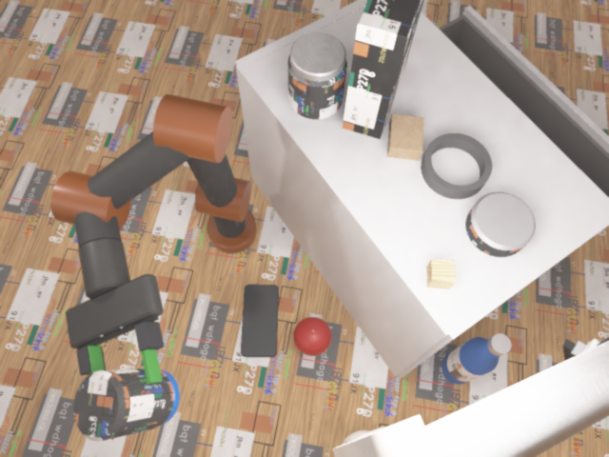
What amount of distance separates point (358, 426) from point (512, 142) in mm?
561

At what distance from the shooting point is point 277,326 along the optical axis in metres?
1.02

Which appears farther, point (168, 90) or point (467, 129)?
point (168, 90)

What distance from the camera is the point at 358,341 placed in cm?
101.8

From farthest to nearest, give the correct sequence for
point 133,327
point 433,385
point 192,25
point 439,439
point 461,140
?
point 192,25 → point 433,385 → point 461,140 → point 133,327 → point 439,439

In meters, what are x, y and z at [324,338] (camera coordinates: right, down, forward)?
(0.036, 0.201, 0.958)

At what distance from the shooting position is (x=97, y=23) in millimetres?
1331

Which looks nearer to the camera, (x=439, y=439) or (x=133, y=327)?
(x=439, y=439)

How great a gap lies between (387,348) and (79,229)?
1.798 feet

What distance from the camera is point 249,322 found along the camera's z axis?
3.348 ft

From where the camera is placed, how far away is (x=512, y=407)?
38.9 centimetres

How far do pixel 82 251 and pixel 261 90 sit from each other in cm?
35.3

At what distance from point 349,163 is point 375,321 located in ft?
0.99

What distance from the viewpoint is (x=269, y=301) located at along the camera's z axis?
1038mm

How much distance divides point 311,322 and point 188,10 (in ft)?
2.91

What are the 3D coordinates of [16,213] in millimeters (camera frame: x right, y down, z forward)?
(-611, -31, 1112)

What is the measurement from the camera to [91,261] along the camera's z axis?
70.9cm

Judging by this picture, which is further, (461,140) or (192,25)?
(192,25)

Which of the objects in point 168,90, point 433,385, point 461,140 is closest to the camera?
point 461,140

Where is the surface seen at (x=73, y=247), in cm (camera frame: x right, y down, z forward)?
(-47.8, 3.8, 108.5)

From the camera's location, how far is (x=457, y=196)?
73.3 cm

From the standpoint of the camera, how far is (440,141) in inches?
29.57

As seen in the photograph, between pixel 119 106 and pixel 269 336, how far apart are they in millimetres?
654
